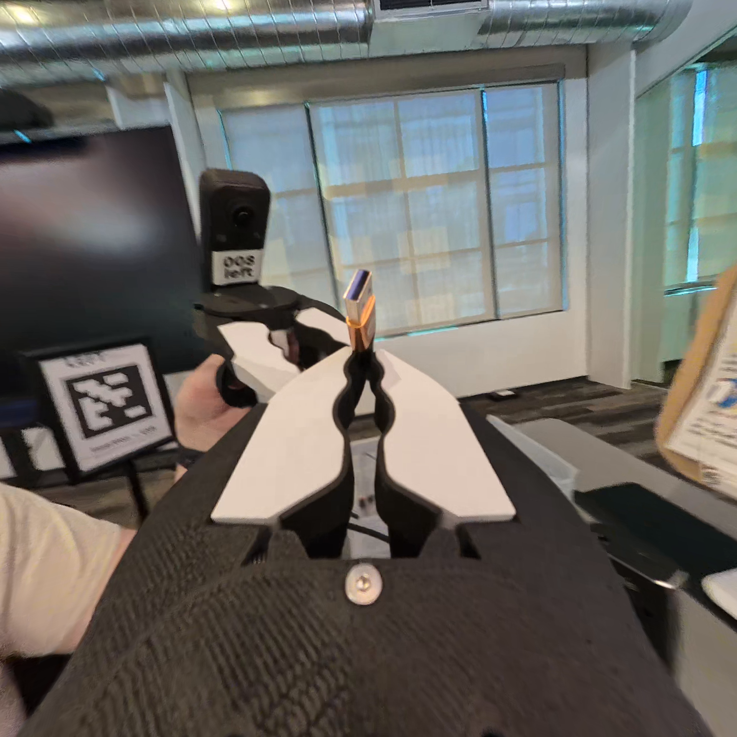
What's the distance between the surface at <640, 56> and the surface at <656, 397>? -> Straight line: 2.67 m.
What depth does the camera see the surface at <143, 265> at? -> Maybe 1.24 m.
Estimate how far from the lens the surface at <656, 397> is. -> 2.58 m from the camera.
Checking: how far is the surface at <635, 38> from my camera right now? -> I'd estimate 2.21 m.
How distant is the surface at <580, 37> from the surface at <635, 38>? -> ~0.46 m
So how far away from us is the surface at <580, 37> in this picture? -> Around 2.13 m.
